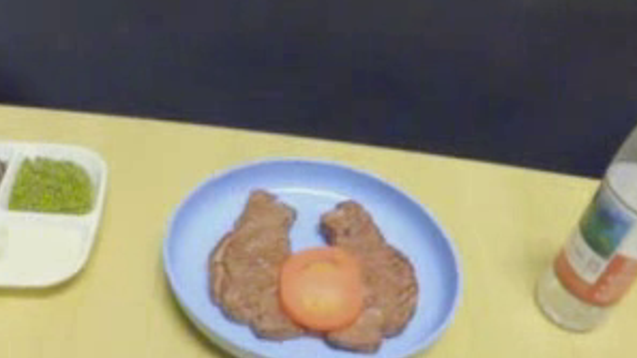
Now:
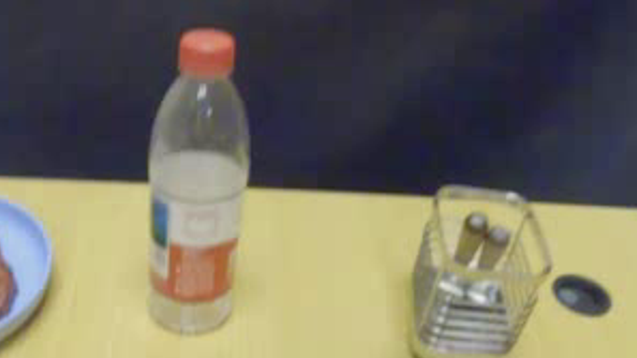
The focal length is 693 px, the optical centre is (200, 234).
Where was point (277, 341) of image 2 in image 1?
out of view
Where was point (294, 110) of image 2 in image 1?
[592, 94]
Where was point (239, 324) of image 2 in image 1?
[612, 323]
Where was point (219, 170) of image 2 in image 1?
out of view
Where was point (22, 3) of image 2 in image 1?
out of view
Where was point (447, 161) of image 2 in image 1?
out of view
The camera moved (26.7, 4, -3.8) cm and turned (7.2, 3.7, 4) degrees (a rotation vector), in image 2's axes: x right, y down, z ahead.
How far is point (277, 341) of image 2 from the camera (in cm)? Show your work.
In image 1: out of view, so can't triangulate
Depth ≈ 49.0 cm
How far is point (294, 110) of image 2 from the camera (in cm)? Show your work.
In image 1: (592, 94)
Lens distortion: too large to triangulate
Depth ≈ 75.3 cm
